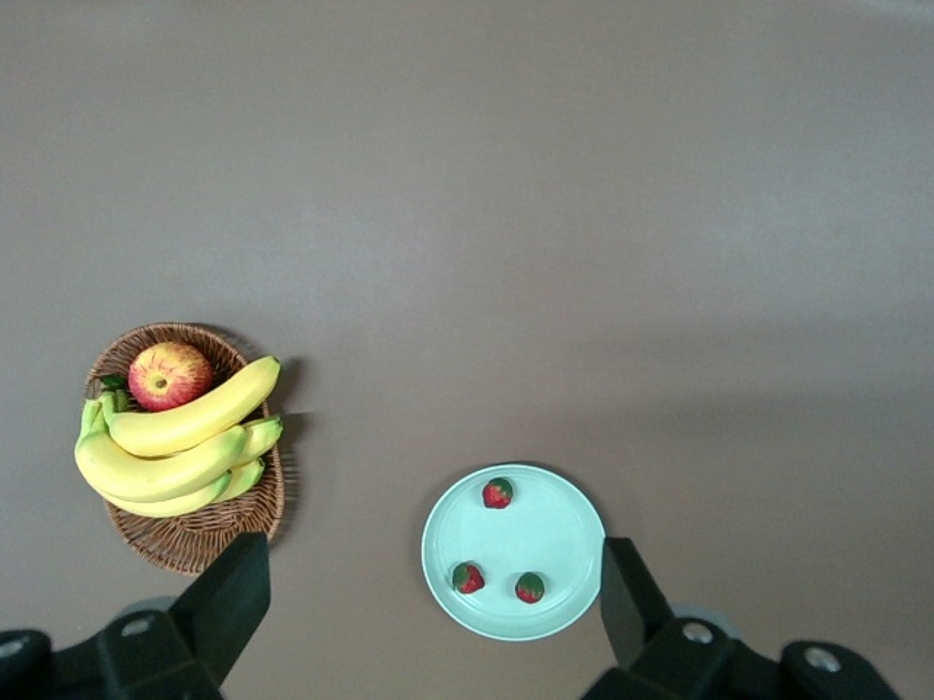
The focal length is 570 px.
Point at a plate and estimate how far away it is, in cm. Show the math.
Position in the image: (549, 533)
Edge pixels: (502, 638), (521, 465)
Span in the image = sqrt((521 - 502)^2 + (638 - 465)^2) = 174 px
True span: about 19.7 cm
Depth = focal length * true span / span in the image = 570 * 19.7 / 174 = 64.5 cm
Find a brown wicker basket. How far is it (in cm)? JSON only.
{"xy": [183, 543], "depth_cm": 63.4}
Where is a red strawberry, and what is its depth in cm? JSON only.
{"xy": [498, 492], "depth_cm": 59.9}
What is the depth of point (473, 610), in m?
0.627
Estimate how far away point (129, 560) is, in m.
0.656
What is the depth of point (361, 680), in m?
0.657
